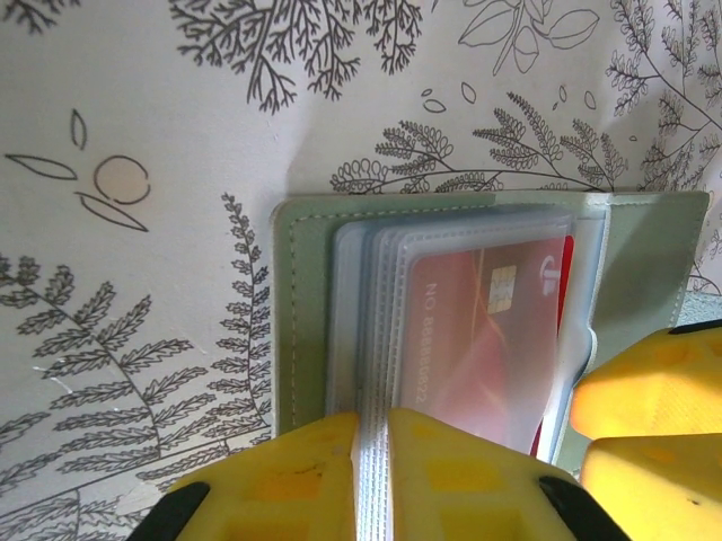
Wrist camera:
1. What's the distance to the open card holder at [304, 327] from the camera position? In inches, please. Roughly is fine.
3 in
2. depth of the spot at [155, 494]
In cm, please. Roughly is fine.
8 cm
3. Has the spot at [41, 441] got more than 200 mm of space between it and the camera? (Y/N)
N
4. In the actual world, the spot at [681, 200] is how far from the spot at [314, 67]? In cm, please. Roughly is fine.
15 cm
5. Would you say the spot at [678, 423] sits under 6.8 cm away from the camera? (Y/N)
N
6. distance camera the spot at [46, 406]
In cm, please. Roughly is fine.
7 cm
